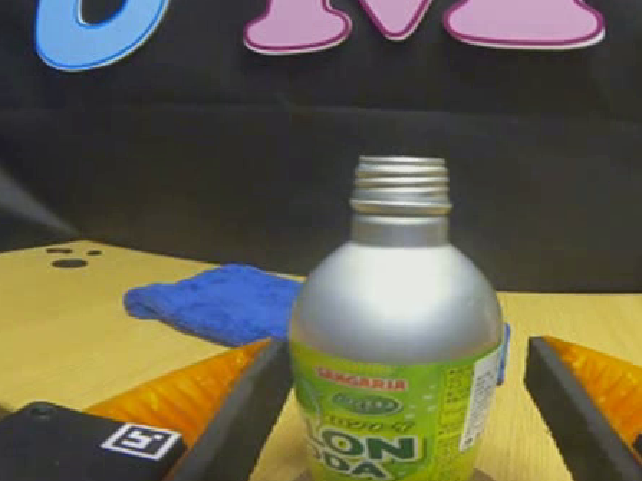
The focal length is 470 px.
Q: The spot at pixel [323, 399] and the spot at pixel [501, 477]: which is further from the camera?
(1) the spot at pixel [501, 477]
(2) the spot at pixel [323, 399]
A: 1
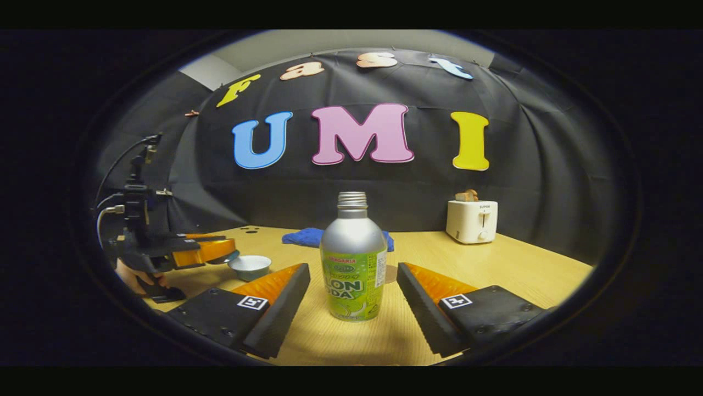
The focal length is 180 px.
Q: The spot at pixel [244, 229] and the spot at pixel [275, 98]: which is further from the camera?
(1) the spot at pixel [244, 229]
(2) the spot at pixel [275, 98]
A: 1
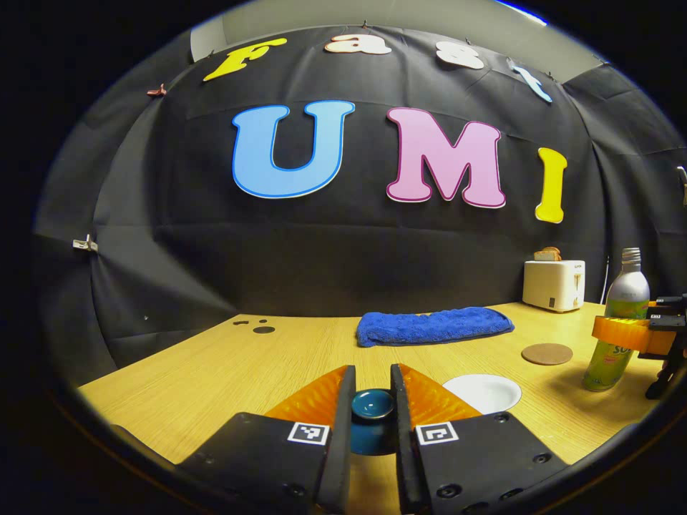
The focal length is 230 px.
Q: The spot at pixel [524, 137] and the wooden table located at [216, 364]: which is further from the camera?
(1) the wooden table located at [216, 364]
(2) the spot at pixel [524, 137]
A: 2
